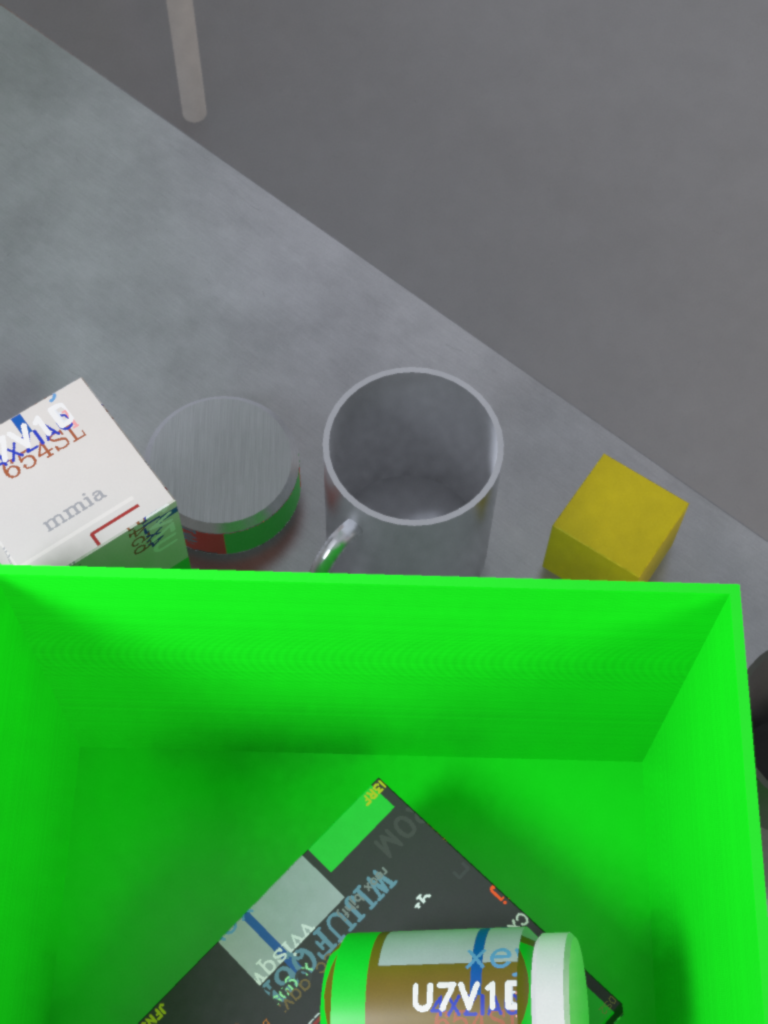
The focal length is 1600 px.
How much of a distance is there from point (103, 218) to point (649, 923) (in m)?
0.53

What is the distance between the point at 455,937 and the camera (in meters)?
0.66

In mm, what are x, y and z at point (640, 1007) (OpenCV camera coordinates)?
(124, 240, 773)

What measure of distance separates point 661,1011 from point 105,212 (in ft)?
1.86

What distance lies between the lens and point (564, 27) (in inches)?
76.31

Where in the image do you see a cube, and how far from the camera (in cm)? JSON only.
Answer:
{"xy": [614, 527], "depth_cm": 83.3}

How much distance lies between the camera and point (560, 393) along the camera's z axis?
5.599ft

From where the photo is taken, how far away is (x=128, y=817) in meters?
0.81

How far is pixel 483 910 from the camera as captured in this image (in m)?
0.72

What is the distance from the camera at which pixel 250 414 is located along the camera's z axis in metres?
0.88

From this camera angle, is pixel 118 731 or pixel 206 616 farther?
pixel 118 731

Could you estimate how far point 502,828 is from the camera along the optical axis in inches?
31.93

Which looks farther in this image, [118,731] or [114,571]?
[118,731]

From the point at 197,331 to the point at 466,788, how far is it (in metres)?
0.32

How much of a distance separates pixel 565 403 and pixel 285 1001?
0.38 metres

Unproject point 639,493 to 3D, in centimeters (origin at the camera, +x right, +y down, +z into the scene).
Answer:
(13.5, -1.0, 84.2)

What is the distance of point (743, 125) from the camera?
1.87m

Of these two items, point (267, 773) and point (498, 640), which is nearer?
point (498, 640)
